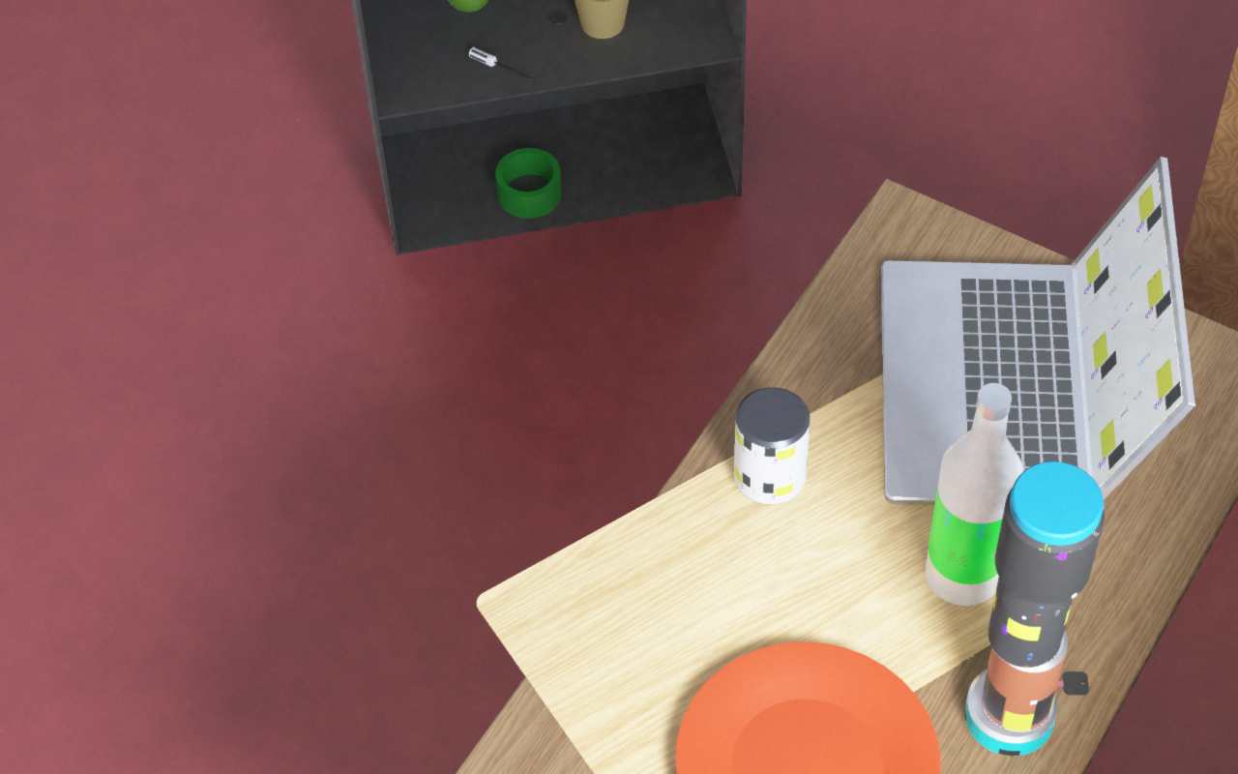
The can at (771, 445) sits 2.3 metres from the camera.
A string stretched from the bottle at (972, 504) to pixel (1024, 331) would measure 0.4 metres.
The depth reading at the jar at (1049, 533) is 1.9 metres.
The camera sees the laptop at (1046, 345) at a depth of 2.5 metres.
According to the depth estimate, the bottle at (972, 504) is 2.2 metres from the camera.
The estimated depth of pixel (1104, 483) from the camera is 2.4 metres.
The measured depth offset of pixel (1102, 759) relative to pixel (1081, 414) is 0.5 metres.
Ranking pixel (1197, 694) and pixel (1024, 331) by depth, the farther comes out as pixel (1197, 694).
